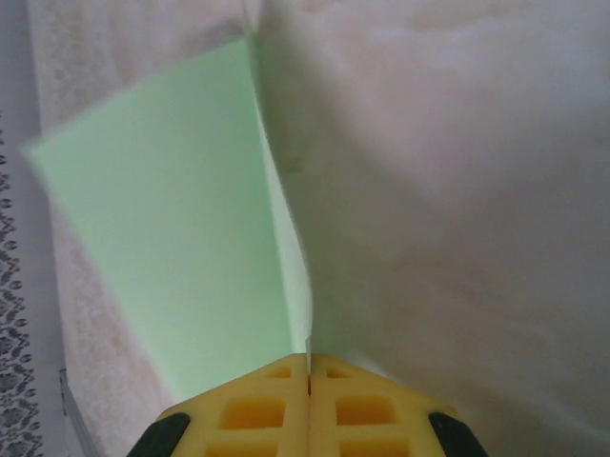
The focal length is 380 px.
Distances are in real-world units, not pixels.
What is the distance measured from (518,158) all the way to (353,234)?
0.04 metres

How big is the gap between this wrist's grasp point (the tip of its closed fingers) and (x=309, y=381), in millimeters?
19

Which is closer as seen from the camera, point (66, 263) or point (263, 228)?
point (263, 228)

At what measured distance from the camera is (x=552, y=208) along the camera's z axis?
65 millimetres

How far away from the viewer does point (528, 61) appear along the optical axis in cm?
6.5

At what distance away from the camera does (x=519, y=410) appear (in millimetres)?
73

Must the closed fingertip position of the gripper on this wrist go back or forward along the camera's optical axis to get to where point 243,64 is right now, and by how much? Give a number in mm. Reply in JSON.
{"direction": "forward", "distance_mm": 29}

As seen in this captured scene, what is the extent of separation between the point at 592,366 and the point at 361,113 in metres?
0.07

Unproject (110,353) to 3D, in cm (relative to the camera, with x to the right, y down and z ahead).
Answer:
(-17.0, 10.5, 32.3)

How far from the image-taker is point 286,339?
4.88 inches

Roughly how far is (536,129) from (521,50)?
0.01m

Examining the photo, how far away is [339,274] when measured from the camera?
10.6cm

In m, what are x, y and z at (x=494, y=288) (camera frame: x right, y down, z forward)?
(0.038, 0.011, 0.074)

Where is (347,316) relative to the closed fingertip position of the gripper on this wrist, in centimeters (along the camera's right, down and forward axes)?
(1.1, -1.2, 1.2)

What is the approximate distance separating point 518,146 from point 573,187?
0.01m

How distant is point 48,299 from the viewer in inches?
22.07

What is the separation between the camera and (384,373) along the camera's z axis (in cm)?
9.8

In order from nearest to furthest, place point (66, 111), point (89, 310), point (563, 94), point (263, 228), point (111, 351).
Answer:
point (563, 94), point (263, 228), point (111, 351), point (66, 111), point (89, 310)

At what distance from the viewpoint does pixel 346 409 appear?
0.07m

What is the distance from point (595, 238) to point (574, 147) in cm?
1.6

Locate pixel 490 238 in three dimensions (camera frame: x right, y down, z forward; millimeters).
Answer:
(37, 1, 74)

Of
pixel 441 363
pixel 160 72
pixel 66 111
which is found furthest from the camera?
pixel 66 111

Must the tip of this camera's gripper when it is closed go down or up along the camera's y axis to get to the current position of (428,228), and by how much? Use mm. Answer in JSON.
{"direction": "up", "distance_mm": 36}

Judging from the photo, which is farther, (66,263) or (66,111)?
(66,263)

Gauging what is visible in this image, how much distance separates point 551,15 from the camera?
6.2 centimetres

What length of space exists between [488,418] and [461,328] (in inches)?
0.75

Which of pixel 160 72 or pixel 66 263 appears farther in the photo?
pixel 66 263
